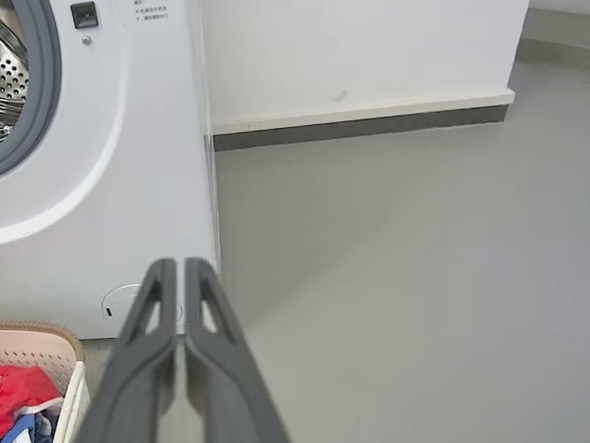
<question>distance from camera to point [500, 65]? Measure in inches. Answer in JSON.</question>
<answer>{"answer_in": 45.7}</answer>
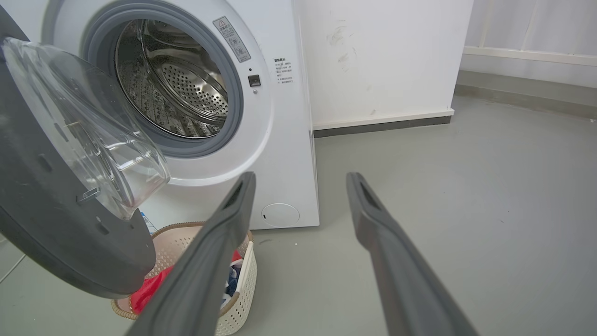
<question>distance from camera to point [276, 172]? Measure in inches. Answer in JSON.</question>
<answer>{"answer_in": 22.9}</answer>
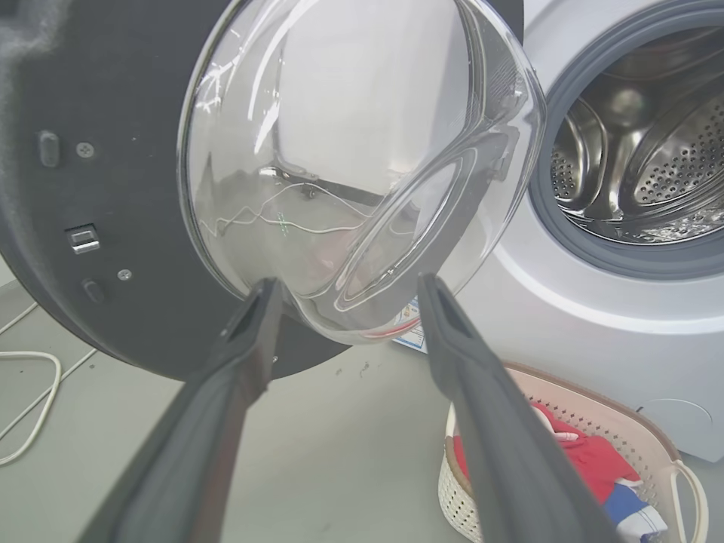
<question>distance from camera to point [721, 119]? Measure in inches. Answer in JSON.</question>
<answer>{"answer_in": 26.2}</answer>
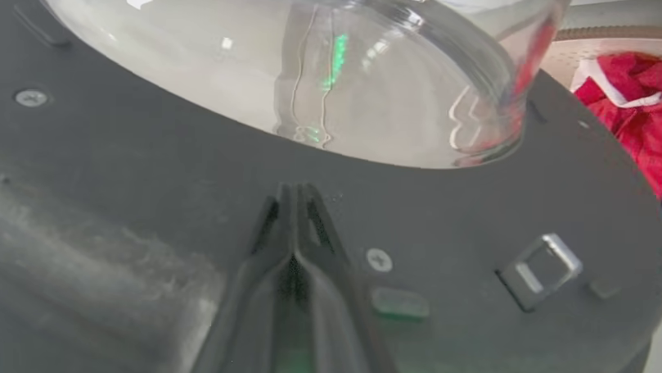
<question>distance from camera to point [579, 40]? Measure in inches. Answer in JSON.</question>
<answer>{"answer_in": 17.3}</answer>
